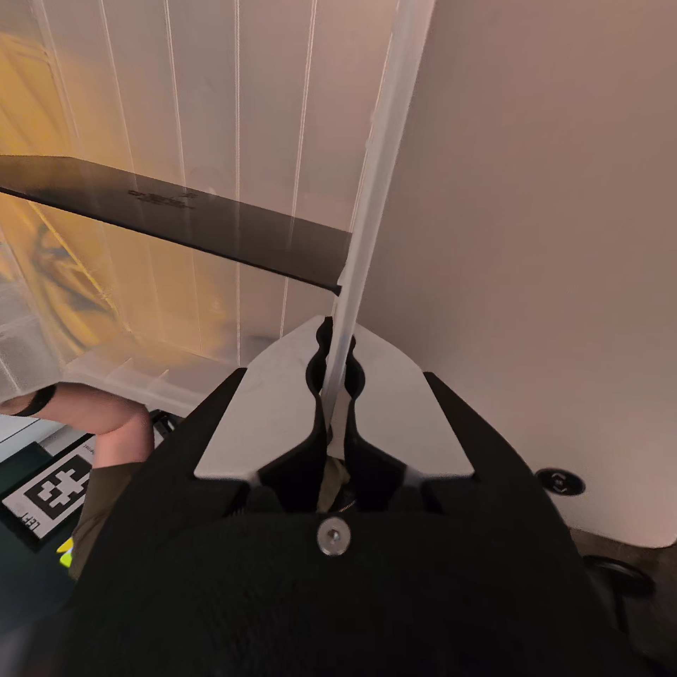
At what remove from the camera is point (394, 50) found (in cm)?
5.8

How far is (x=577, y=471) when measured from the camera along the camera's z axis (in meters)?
0.234

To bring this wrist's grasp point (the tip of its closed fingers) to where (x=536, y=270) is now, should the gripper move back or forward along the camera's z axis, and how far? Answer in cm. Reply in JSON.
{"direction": "forward", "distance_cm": 2.8}

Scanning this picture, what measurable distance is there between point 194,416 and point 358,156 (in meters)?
0.169

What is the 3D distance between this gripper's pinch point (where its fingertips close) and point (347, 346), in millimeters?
44

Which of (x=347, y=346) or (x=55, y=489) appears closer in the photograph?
(x=347, y=346)

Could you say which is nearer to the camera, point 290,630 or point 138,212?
point 290,630

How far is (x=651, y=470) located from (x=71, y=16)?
1.520 feet

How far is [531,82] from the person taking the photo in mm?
133

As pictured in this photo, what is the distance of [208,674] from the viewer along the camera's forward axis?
0.121ft

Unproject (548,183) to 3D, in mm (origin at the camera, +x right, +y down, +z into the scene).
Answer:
(110, -82, 149)

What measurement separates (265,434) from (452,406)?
2.07 inches

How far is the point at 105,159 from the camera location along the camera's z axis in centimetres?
19.3

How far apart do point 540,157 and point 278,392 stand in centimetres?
17.4

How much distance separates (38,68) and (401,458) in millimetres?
283

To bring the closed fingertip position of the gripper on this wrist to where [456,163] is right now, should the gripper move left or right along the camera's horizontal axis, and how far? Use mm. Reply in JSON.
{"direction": "right", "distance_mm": 69}

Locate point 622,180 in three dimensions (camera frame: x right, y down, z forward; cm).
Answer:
(13.6, -7.6, 13.6)

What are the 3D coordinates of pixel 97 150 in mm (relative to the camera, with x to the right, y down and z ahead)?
(-161, -125, 189)

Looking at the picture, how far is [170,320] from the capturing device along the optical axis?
241 millimetres

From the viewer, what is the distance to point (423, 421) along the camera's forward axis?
0.077 m

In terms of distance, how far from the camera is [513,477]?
0.064 meters

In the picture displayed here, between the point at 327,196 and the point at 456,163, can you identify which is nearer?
the point at 456,163

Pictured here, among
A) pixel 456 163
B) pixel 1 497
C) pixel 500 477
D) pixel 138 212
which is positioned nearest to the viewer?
pixel 500 477

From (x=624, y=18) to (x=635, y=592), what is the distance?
2.010 metres

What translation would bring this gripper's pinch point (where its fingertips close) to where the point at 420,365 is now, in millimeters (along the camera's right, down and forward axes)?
(74, 30, 105)

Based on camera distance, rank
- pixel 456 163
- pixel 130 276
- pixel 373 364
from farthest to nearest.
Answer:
pixel 130 276 → pixel 456 163 → pixel 373 364

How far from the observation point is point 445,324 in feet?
0.721
